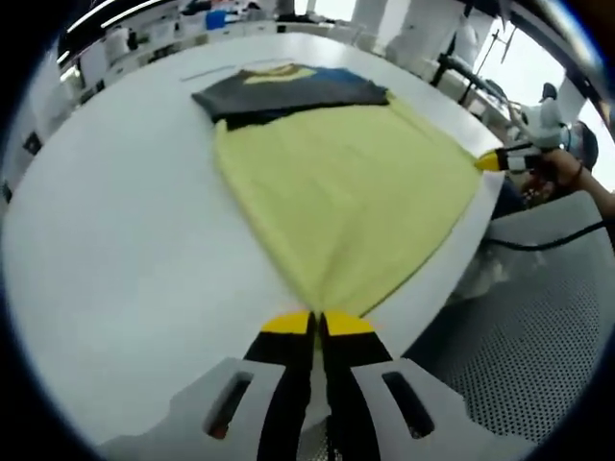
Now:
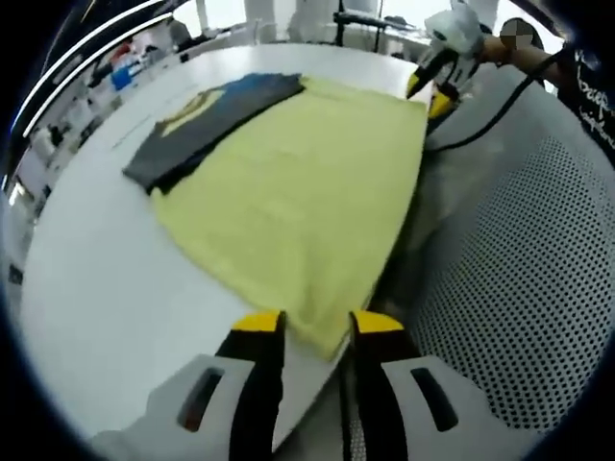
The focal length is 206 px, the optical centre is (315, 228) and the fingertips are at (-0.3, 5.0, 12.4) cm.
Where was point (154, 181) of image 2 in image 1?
[224, 113]
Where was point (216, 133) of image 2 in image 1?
[298, 102]
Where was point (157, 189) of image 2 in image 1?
[223, 122]
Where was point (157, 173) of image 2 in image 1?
[228, 109]
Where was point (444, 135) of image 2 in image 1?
[506, 229]
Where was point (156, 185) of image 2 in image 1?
[224, 118]
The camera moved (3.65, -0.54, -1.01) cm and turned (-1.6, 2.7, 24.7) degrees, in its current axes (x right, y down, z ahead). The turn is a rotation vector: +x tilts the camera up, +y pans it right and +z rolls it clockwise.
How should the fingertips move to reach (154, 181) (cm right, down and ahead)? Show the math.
Same point in image 1: (224, 113)
Lens distortion: too large to triangulate
Depth by eye: about 18.3 cm
Right of the camera: about -19.1 cm
Down from the camera: about -5.6 cm
From the fingertips = (right, down, depth) - fingertips = (-19.1, -5.6, 18.3) - (-0.3, 5.0, 12.4) = (-18.8, -10.6, 5.9) cm
Between the fingers? no
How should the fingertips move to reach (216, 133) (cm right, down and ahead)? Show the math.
Same point in image 1: (298, 102)
Lens distortion: too large to triangulate
Depth by eye: about 22.6 cm
Right of the camera: about -13.0 cm
Down from the camera: about -12.5 cm
From the fingertips = (right, down, depth) - fingertips = (-13.0, -12.5, 22.6) - (-0.3, 5.0, 12.4) = (-12.7, -17.5, 10.2) cm
Between the fingers? no
